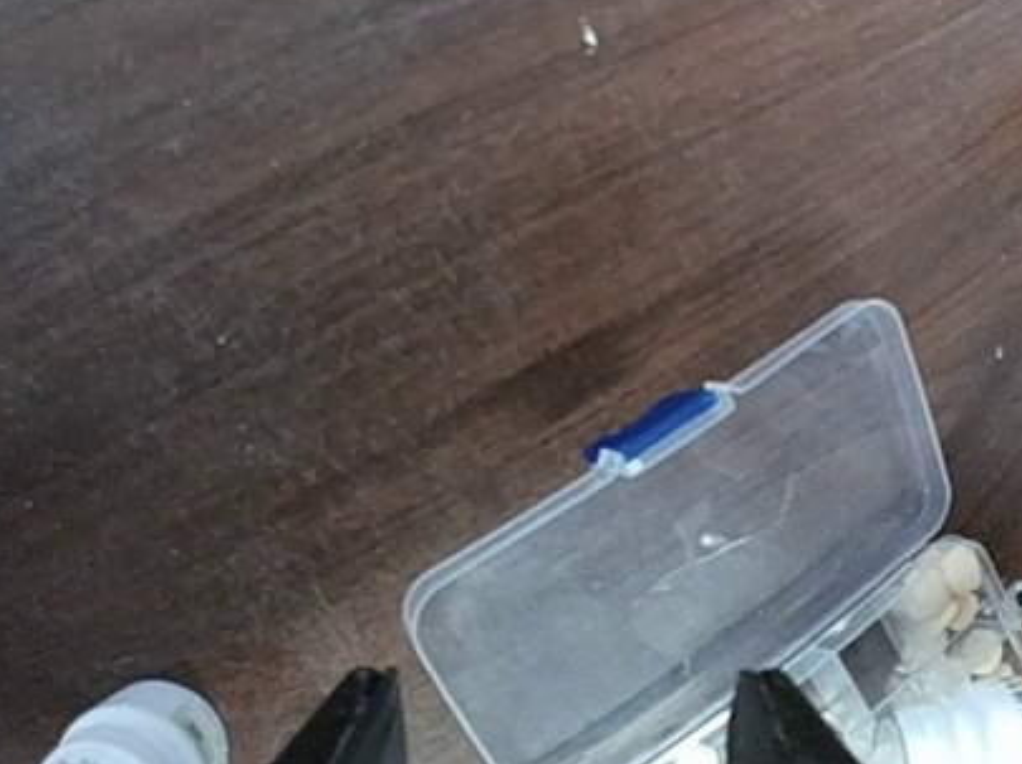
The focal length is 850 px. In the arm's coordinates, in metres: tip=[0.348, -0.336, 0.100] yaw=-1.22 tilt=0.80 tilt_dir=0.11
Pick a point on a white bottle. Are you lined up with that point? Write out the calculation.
White bottle: pixel (1018, 745)
Going straight down, the gripper lands at: (472, 645)
Offset right in the picture ≈ 0.100 m
Offset up in the picture ≈ -0.024 m
Picture right, in the arm's axes = (cos(yaw), sin(yaw)) = (cos(-1.22), sin(-1.22)) = (0.344, -0.939)
Picture up, in the arm's axes = (-sin(yaw), cos(yaw)) = (0.939, 0.344)
Move = offset right × picture right + offset up × picture up = 0.100 × (0.344, -0.939) + (-0.024) × (0.939, 0.344) = (0.012, -0.102) m
Goal = tip + move = (0.348, -0.336) + (0.012, -0.102) = (0.360, -0.438) m
Length of the move = √(0.012² + (-0.102)²) = 0.103 m
Lined up (within 0.02 m)? 0.103 ≥ 0.02, so no
